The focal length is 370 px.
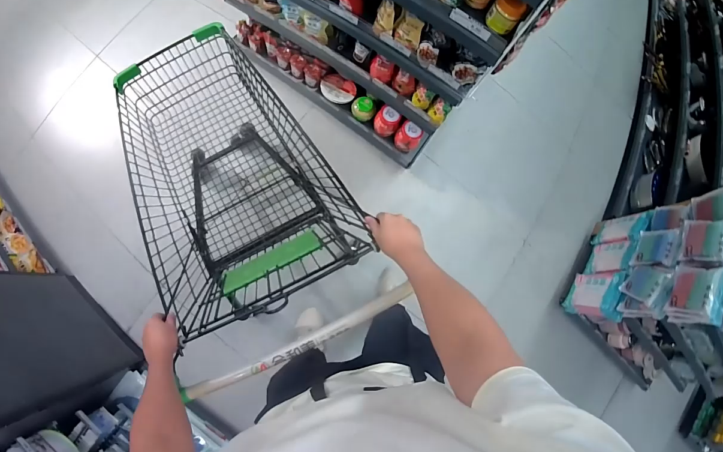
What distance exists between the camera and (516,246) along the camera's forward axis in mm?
1742

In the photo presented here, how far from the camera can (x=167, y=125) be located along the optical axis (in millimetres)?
1102

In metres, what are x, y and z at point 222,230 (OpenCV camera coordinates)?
(-0.442, 0.018, 1.130)

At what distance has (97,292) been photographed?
134.6 centimetres

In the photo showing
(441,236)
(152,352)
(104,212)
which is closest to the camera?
(152,352)

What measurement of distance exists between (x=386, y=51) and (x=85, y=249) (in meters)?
1.52

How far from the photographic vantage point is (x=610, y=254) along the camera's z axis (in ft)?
4.56

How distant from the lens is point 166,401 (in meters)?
0.45

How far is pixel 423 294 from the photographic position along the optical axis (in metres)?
0.54

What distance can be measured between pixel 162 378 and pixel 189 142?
2.791 ft

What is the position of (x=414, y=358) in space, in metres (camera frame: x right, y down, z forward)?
(0.108, 0.256, 0.685)

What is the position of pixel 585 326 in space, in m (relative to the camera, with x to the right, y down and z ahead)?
(1.158, 0.532, 1.592)

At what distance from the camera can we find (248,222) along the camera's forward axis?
114.2 cm

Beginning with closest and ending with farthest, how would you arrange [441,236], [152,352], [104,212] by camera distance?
1. [152,352]
2. [104,212]
3. [441,236]

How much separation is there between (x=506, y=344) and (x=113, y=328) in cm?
151.9

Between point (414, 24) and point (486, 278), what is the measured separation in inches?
48.75

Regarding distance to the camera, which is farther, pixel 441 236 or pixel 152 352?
pixel 441 236

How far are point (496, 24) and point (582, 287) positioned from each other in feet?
4.04

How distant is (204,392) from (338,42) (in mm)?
1131

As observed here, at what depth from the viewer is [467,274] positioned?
1.70 m

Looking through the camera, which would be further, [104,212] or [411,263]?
[104,212]

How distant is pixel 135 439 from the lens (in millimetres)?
347
